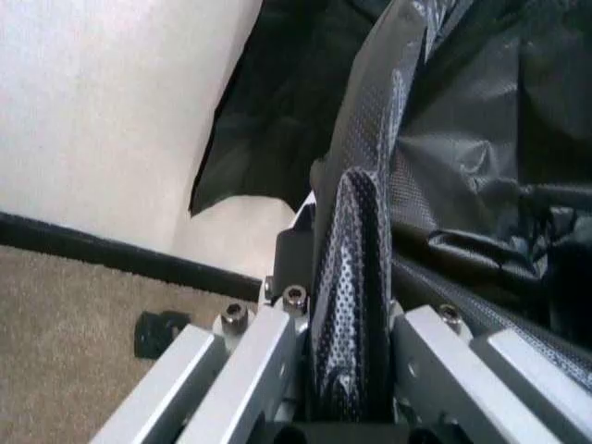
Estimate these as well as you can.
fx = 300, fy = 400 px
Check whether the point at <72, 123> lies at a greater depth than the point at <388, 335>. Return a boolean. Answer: true
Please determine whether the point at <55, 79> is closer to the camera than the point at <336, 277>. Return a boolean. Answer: false
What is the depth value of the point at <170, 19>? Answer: 12.2 in
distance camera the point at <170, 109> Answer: 14.3 in
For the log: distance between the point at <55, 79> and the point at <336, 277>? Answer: 15.0 in
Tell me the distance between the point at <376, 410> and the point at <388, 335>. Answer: 0.6 in
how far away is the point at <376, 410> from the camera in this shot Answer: 3.3 in
